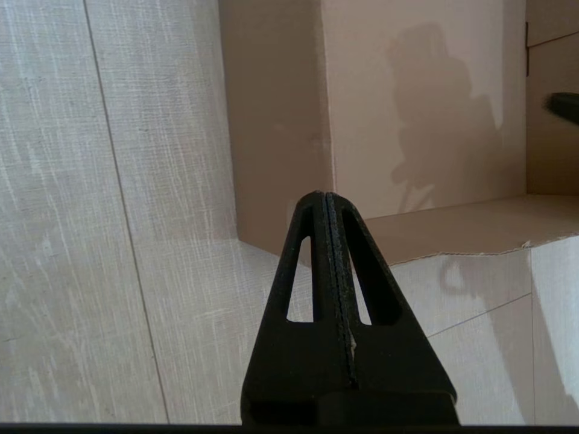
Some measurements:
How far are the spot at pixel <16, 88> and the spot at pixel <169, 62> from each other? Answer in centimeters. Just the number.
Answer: 8.3
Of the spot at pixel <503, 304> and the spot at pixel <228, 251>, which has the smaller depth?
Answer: spot at pixel <228, 251>
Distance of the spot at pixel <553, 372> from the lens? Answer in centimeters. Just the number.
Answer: 42.7
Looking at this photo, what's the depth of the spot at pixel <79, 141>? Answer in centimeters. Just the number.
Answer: 22.5
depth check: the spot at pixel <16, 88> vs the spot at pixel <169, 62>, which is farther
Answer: spot at pixel <169, 62>
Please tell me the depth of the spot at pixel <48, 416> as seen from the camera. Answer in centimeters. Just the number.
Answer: 23.2
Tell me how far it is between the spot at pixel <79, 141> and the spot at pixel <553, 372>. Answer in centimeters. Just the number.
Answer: 50.9
